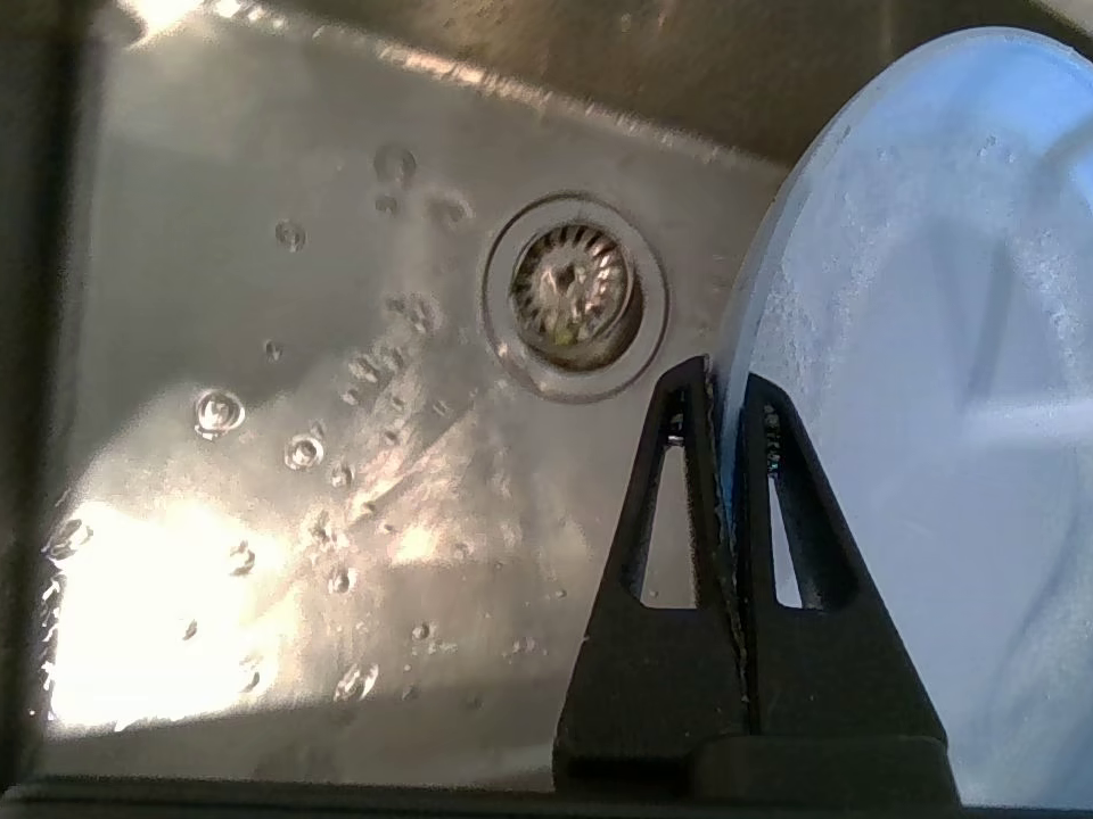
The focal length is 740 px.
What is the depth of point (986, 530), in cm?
19.4
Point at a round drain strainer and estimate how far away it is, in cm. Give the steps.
Pixel: (572, 280)
Edges: (575, 196), (575, 399)
Apparent size = 399 - 196 = 203 px
True size: about 11.4 cm
Distance = focal length * true size / apparent size = 740 * 11.4 / 203 = 41.6 cm
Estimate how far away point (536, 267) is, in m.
0.40
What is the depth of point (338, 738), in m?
0.37
